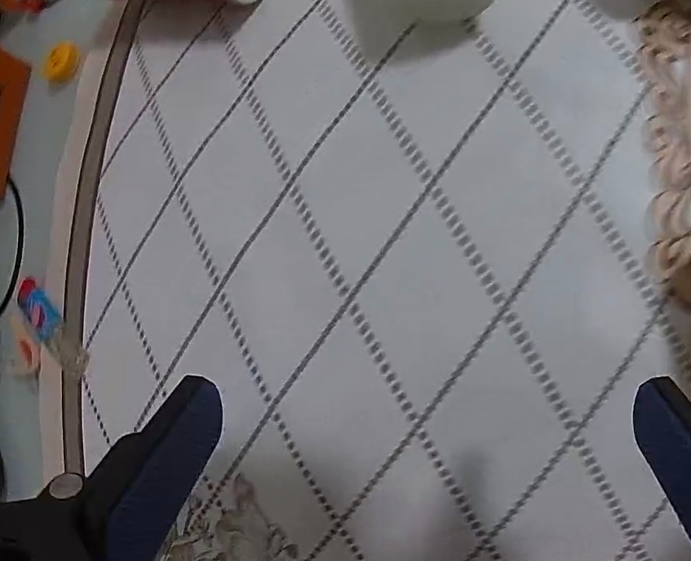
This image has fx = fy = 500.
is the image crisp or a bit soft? a bit soft
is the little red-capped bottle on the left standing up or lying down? lying down
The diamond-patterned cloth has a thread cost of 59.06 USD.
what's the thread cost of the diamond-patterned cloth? 59.06 USD
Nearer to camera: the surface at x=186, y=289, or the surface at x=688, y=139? the surface at x=688, y=139
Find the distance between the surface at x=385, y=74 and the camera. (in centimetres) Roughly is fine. approx. 23 centimetres
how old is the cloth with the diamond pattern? can't tell from the photo
